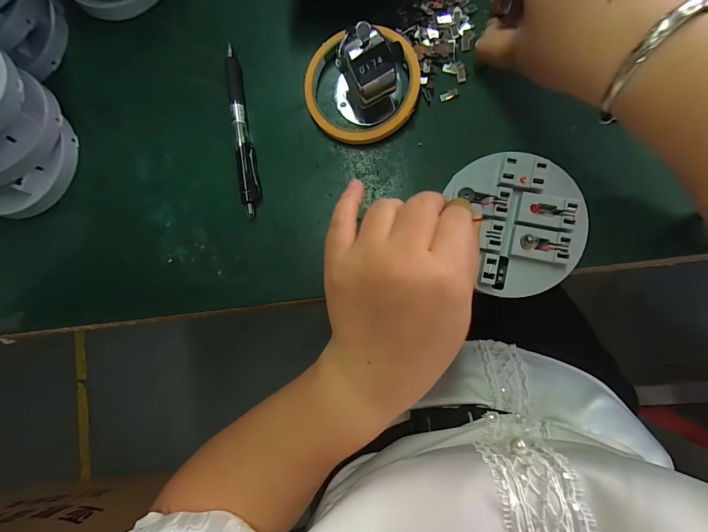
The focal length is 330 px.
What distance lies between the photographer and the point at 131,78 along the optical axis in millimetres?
300

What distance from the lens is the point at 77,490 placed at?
1.079 m

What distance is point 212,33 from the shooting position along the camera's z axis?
28.1cm

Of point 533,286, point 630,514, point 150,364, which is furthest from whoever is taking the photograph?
point 150,364

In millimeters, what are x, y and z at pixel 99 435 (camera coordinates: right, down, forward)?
(-898, 598, 1158)

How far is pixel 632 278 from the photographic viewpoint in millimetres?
918

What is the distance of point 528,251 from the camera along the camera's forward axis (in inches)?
9.01

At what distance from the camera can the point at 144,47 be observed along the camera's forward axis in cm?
30.0

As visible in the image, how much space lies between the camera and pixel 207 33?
283 millimetres

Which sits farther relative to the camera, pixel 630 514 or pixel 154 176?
pixel 154 176

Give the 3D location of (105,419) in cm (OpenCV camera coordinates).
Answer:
(-88.7, 54.9, 117.5)

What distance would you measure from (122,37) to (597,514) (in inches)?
19.23

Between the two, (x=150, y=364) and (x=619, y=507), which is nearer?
(x=619, y=507)

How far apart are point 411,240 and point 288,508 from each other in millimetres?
188

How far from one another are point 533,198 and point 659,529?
185 millimetres

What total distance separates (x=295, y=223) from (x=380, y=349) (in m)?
0.140

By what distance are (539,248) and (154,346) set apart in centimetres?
145.1

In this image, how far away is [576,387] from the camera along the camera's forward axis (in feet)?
0.979

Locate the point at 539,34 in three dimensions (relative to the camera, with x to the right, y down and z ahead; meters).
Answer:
(0.108, -0.134, 0.190)

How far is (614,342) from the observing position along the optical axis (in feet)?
3.162

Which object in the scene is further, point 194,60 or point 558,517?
point 194,60

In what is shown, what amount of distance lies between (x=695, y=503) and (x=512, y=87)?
10.53 inches

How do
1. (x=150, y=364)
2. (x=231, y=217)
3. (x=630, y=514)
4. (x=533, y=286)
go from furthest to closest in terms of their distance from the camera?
(x=150, y=364), (x=231, y=217), (x=533, y=286), (x=630, y=514)
